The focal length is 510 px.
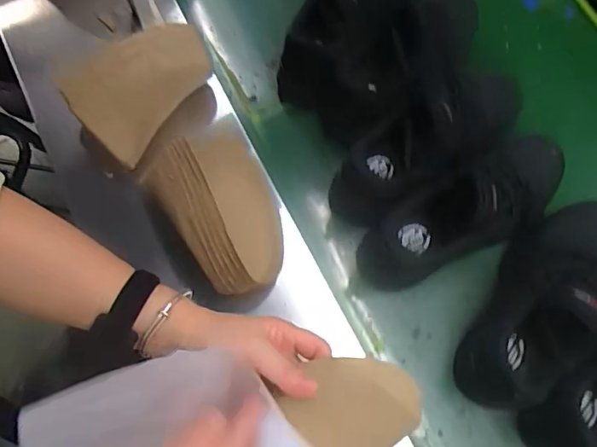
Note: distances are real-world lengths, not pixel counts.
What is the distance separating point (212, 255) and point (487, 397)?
0.34 m

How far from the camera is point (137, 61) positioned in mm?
560

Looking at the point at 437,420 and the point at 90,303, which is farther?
the point at 437,420

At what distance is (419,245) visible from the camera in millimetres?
626

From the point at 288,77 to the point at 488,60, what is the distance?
0.31 m

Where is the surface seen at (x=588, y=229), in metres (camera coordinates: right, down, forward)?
(0.356, 0.007, 0.626)

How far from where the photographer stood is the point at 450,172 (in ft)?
1.83

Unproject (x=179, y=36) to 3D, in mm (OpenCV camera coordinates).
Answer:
(-133, -209, 570)

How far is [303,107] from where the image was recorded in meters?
0.71

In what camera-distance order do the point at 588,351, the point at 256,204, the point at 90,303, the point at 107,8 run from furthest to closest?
the point at 107,8
the point at 256,204
the point at 588,351
the point at 90,303

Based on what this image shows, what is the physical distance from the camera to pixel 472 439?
581mm

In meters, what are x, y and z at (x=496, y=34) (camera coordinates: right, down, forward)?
(0.298, -0.284, 0.766)

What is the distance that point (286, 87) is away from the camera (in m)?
0.69

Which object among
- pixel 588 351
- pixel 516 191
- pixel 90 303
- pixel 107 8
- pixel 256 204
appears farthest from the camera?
pixel 107 8

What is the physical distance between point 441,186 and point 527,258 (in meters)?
0.18

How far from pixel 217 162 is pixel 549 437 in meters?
0.50

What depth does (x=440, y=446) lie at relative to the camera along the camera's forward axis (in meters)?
0.58

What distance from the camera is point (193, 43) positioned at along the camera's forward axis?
584 mm

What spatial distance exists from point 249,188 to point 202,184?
132 mm

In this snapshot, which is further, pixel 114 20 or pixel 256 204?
pixel 114 20

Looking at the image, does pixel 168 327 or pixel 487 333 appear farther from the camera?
pixel 487 333

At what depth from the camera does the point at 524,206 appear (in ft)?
1.95

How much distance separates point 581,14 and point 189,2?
61.4 centimetres
